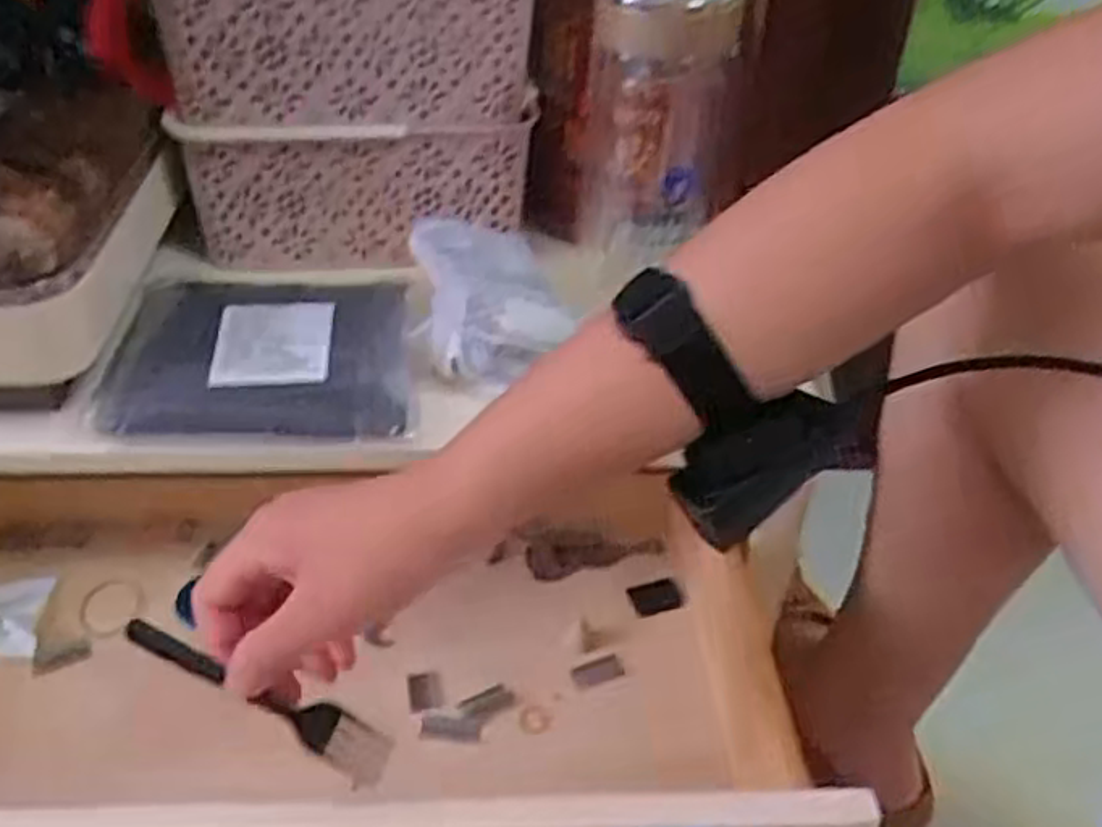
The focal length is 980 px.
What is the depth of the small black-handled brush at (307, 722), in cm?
38.2
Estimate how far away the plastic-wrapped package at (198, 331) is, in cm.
53.8
